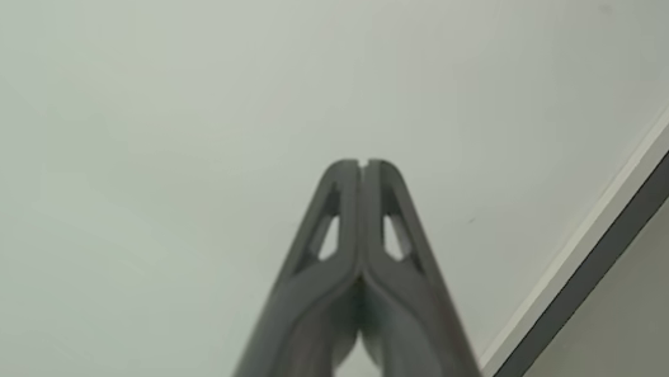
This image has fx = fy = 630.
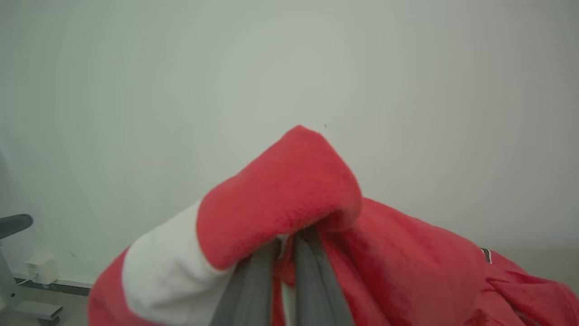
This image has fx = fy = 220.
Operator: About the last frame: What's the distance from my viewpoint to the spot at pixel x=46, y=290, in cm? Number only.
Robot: 79.2
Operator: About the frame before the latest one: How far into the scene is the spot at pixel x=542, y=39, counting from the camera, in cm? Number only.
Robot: 57.7
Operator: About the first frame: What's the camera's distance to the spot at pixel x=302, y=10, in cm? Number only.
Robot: 55.8
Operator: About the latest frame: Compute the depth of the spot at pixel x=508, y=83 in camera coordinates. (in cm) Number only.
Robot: 43.3
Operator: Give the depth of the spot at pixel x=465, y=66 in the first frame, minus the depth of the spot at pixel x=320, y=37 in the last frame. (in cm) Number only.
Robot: 12.0
